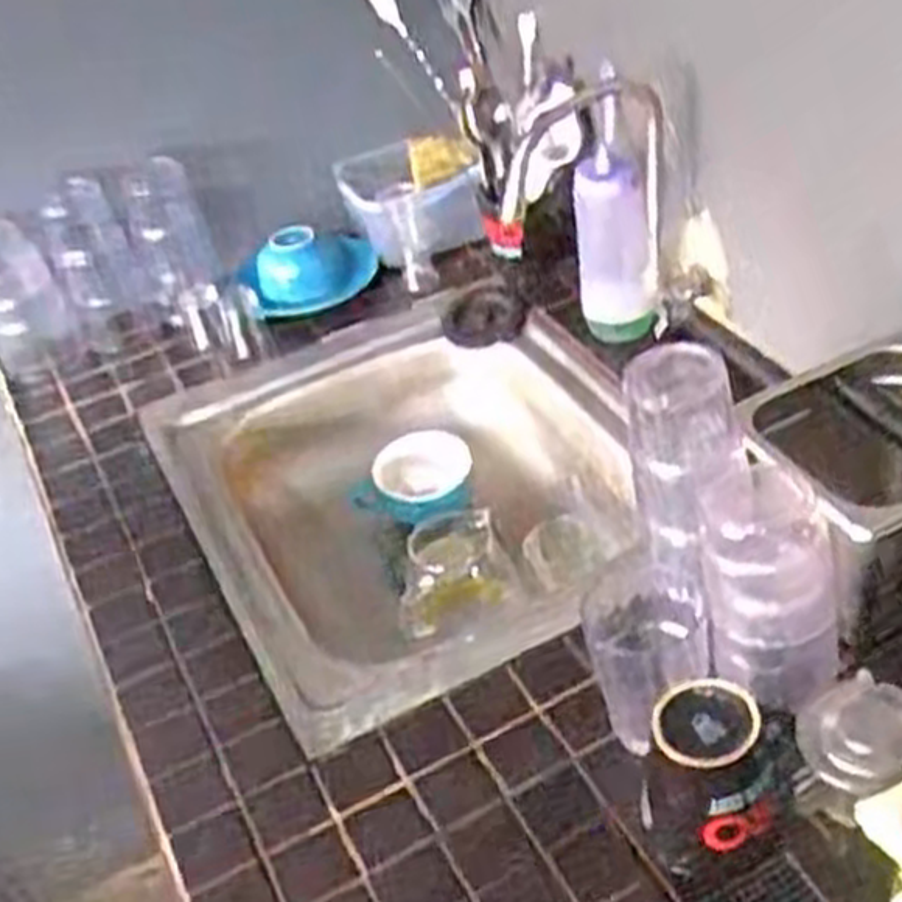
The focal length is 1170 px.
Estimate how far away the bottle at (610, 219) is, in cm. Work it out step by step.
Edges: (603, 98), (622, 344)
Real size ≈ 23.0 cm
Size in the image = sqrt((622 - 603)^2 + (344 - 98)^2) = 247 px
Depth = focal length * real size / size in the image = 1170 * 23.0 / 247 = 108.9 cm
